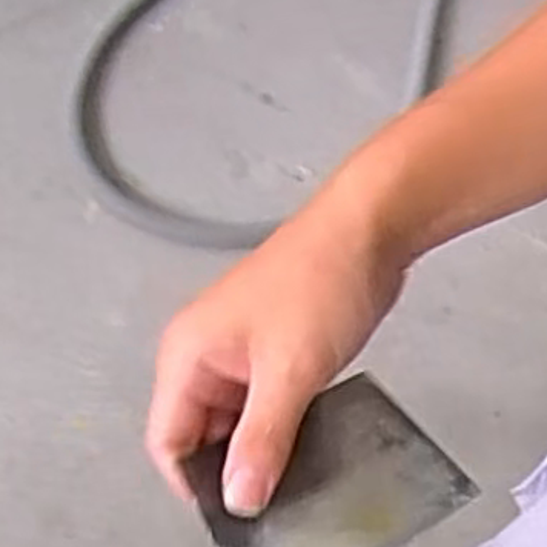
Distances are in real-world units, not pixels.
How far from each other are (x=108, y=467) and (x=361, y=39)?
2.618ft

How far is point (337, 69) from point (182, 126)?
10.38 inches

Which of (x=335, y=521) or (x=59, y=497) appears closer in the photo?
(x=335, y=521)

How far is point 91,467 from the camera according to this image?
1.236 metres

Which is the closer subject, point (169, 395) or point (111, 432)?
point (169, 395)

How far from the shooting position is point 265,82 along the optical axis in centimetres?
154.7

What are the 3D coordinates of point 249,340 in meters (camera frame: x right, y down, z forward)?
(-0.009, 0.026, 0.386)

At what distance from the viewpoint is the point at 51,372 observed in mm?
1306

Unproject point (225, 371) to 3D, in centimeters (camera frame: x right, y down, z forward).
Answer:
(-1.9, 3.8, 39.4)

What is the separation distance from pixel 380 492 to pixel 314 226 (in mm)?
116

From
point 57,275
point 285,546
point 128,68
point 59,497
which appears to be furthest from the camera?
point 128,68

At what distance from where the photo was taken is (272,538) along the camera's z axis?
38.3 cm

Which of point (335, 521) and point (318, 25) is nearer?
point (335, 521)

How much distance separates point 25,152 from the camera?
1.478 metres

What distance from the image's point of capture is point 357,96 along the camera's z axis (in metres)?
1.566

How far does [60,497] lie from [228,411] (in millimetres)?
871

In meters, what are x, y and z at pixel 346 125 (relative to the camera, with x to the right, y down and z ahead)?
(0.108, -0.222, 1.538)

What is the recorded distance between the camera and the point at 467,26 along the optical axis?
1.653 meters

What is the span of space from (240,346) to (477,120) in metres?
0.125

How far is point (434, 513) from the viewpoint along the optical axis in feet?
1.390

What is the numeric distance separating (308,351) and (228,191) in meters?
1.099

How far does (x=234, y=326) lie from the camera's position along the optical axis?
0.388 m

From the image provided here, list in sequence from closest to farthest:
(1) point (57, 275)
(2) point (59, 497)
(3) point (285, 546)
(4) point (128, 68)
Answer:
(3) point (285, 546) < (2) point (59, 497) < (1) point (57, 275) < (4) point (128, 68)
